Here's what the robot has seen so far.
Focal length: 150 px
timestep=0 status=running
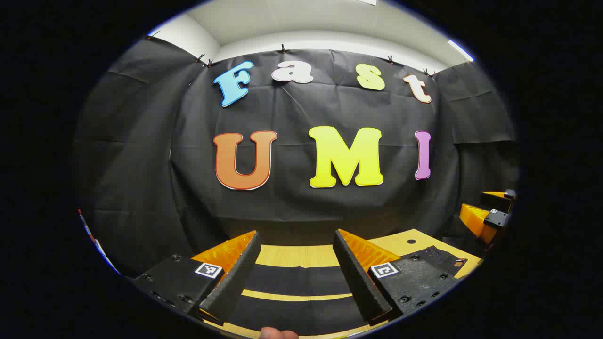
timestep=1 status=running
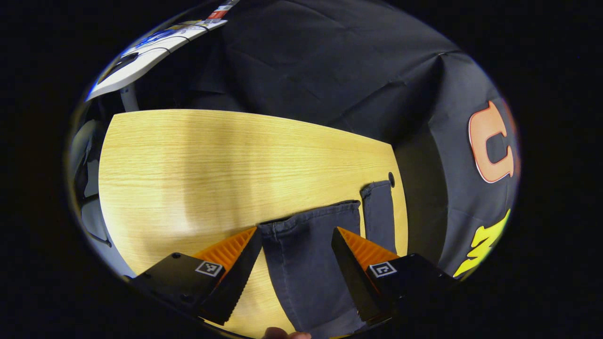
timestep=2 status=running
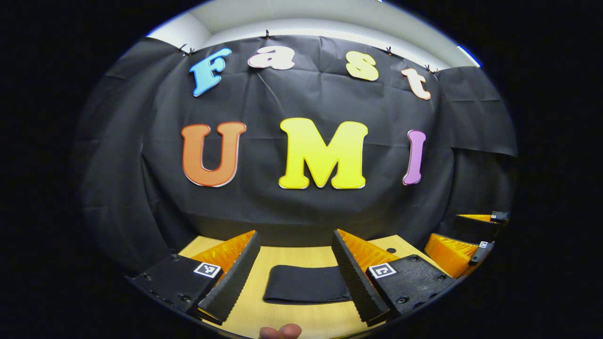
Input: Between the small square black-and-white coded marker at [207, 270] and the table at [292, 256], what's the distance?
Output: 620 millimetres.
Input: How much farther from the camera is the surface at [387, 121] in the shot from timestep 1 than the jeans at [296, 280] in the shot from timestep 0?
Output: 149 millimetres.
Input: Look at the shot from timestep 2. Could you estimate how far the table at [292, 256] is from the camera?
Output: 556 millimetres.
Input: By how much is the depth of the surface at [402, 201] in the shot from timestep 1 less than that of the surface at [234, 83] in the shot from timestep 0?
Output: 176 millimetres.
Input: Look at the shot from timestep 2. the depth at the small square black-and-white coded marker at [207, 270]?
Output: 50 millimetres.
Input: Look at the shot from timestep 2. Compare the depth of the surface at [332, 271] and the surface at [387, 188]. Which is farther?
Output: The surface at [387, 188].
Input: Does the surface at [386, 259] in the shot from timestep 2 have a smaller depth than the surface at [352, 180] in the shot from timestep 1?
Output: Yep.
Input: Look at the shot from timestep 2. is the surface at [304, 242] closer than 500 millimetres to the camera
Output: Nope.
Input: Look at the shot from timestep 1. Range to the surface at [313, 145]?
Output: 230 millimetres.
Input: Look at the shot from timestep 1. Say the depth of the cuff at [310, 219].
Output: 181 millimetres.
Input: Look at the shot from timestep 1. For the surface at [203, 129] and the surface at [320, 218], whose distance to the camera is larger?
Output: The surface at [320, 218].
